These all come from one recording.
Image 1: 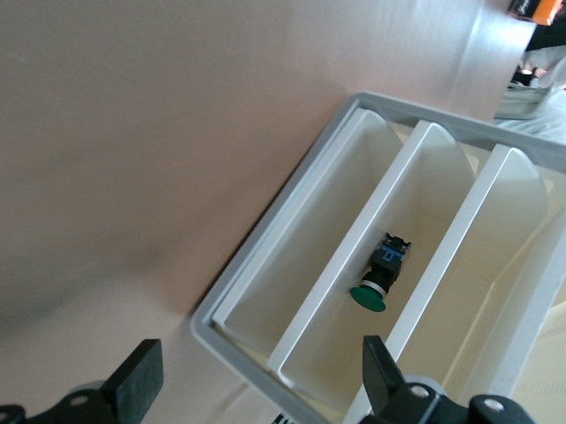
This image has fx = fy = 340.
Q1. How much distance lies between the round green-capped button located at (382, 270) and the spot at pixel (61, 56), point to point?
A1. That's roughly 31.5 cm.

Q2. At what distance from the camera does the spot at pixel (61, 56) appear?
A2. Around 14.5 cm.

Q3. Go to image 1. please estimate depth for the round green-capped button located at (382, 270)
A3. Estimated at 35.7 cm.

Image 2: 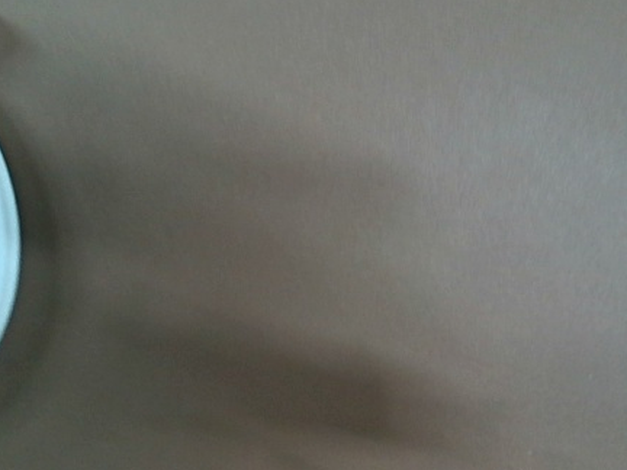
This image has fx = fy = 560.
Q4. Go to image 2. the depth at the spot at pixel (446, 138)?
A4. About 17.9 cm from the camera.

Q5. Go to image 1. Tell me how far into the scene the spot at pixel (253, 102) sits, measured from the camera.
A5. I'd estimate 24.7 cm.

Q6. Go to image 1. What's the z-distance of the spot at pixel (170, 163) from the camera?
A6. Approximately 21.4 cm.

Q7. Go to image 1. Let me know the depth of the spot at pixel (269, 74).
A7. Somewhere near 24.7 cm.

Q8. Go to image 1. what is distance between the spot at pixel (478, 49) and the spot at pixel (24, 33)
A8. About 77.4 cm.

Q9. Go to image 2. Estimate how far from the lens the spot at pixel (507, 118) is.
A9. Close to 17.7 cm.

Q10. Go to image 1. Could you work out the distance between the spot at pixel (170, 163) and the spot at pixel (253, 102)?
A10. About 7.7 cm, straight-line.

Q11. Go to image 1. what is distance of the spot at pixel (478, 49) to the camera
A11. Roughly 67.7 cm from the viewpoint.

